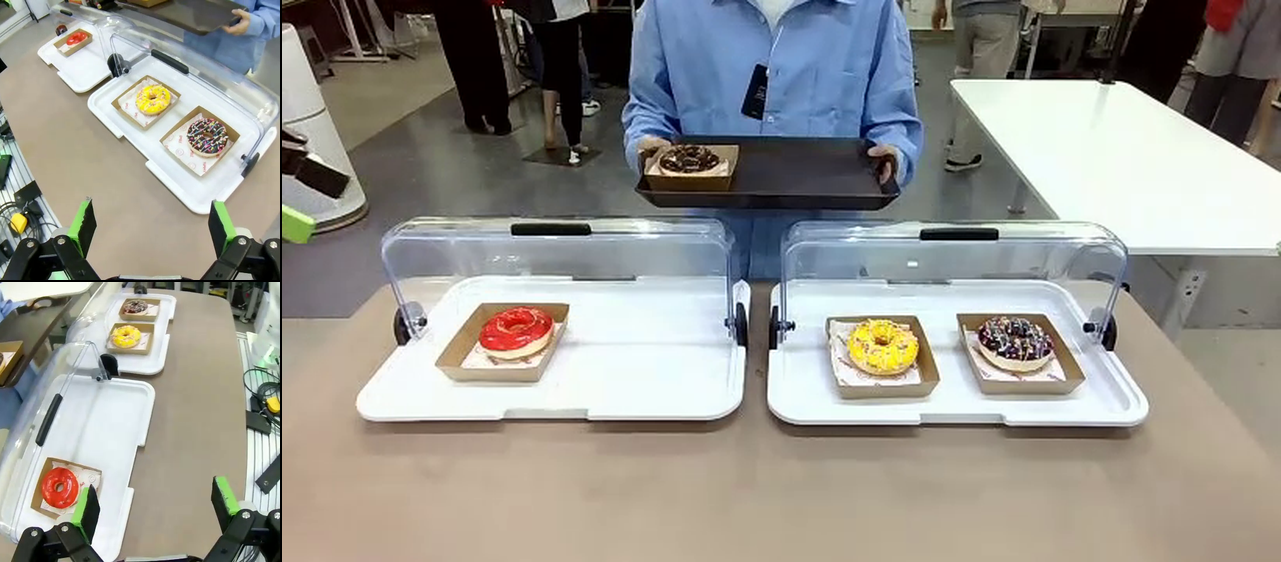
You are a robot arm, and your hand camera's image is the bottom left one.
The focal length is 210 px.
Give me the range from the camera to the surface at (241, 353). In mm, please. 826
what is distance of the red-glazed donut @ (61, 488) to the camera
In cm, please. 43.3
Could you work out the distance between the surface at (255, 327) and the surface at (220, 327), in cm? 178.7
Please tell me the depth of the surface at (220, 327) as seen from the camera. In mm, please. 703
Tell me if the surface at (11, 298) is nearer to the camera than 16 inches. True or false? false
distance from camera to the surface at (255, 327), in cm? 198.6
